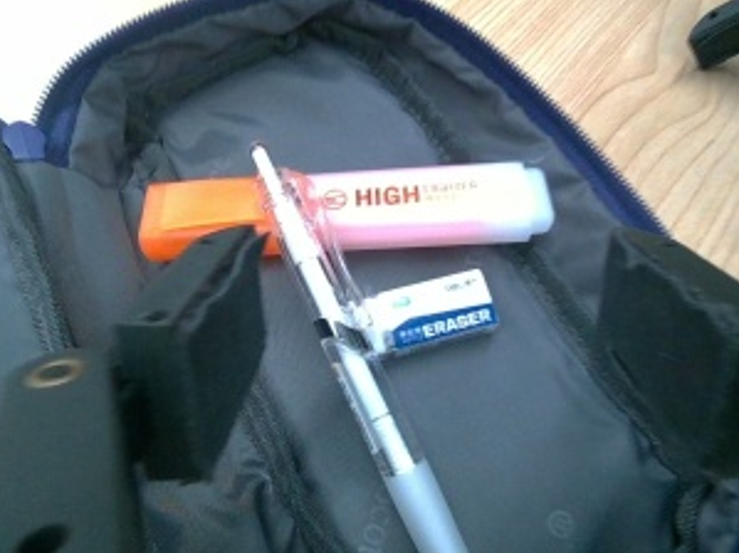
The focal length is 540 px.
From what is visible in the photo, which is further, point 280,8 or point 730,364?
point 280,8

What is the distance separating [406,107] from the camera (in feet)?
0.610

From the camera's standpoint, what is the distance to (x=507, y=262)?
0.168 metres

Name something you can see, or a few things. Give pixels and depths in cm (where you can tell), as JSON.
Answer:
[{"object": "clear pen", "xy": [352, 356]}, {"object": "orange cap", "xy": [201, 216], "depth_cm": 15.5}, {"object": "small white eraser", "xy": [436, 317], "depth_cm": 15.2}]

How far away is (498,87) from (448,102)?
0.060 feet

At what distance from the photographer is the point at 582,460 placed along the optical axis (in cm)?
14.4

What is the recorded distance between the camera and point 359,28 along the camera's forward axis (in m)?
0.186

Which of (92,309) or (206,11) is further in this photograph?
(206,11)

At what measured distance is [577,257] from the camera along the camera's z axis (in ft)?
0.544

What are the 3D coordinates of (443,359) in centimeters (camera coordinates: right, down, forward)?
(2.2, 2.4, 15.7)

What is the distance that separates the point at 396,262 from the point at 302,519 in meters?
0.077

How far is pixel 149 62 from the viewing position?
0.176 metres

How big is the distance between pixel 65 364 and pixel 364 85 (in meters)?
0.145

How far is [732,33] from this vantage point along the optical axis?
203mm

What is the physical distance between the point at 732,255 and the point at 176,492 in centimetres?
19.1

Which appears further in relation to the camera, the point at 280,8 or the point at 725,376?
the point at 280,8

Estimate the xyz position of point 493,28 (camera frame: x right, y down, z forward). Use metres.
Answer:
(0.053, -0.106, 0.224)

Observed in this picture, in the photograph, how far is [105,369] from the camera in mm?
75
